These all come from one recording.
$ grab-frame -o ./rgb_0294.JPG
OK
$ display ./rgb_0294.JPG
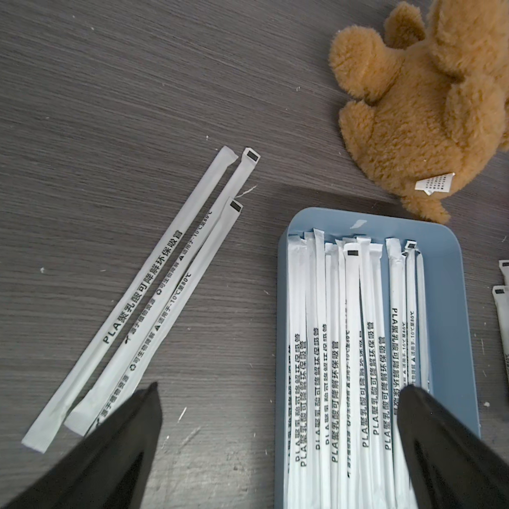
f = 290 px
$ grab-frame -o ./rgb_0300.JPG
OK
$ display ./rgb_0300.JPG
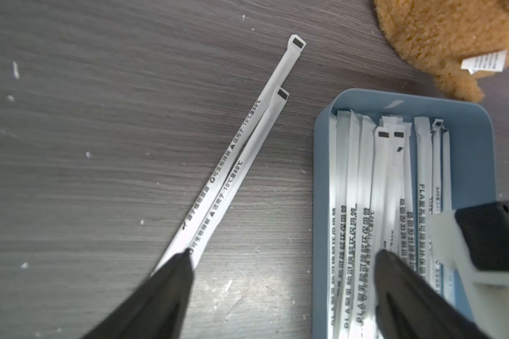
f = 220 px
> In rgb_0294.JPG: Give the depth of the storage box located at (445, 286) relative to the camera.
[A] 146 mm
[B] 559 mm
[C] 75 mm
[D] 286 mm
D
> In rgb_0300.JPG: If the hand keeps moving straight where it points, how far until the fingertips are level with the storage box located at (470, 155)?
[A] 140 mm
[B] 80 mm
A
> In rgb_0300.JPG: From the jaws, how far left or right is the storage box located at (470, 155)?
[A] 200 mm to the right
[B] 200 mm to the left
A
